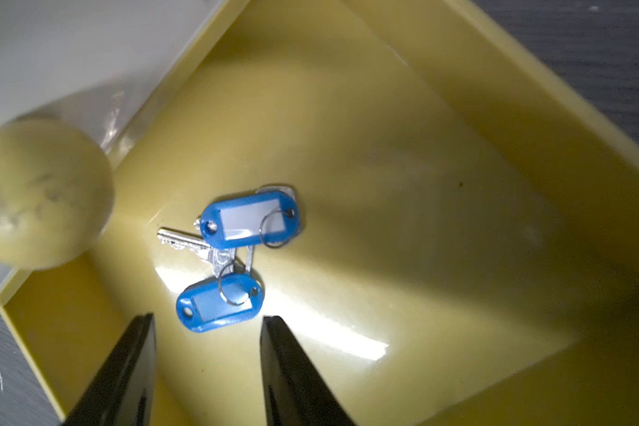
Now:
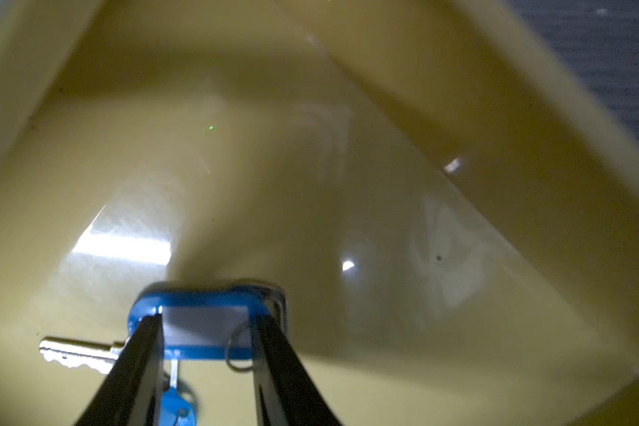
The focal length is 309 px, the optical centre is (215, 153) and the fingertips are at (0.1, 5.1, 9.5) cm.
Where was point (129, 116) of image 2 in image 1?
[245, 78]
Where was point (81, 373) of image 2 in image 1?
[183, 256]
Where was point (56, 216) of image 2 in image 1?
[184, 146]
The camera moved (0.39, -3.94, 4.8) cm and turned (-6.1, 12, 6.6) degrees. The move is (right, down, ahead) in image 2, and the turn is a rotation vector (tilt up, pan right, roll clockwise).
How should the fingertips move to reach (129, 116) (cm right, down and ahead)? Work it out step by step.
In image 1: (245, 78)
Lens distortion: small, but non-square pixels can throw off triangulation
Depth by eye ≈ 9.8 cm
Right of the camera = (x − centre x) × depth / focal length = (129 − 215) × 9.8 / 309 = -2.7 cm
Down from the camera = (y − centre y) × depth / focal length = (116 − 153) × 9.8 / 309 = -1.2 cm
From the fingertips = (right, down, depth) − fingertips = (-2.7, -1.2, 9.8) − (0.1, 5.1, 9.5) = (-2.8, -6.3, 0.3) cm
Would closing now pinch that exact spot? no
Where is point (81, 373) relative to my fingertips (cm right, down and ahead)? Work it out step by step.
In image 1: (183, 256)
Lens distortion: small
With the camera's turn undone = (183, 256) rotated by (6.1, -12, -6.6) degrees = (128, 231)
Shift in y = 231 − 373 = -142 px
Pixels from centre = 231 − 153 = 78 px
Depth = (focal length × move down − pixels from centre × move ahead) / shift = (309 × (-3.94) − 78 × 4.8) / (-142) = (-1217.46 − 374.4) / (-142) = -1591.86 / (-142) = 11.2 cm
Right of the camera ≈ -4.8 cm
Down from the camera ≈ 7.4 cm
From the fingertips = (right, down, depth) − fingertips = (-4.8, 7.4, 11.2) − (0.1, 5.1, 9.5) = (-4.9, 2.3, 1.7) cm
Would closing now pinch that exact spot? no
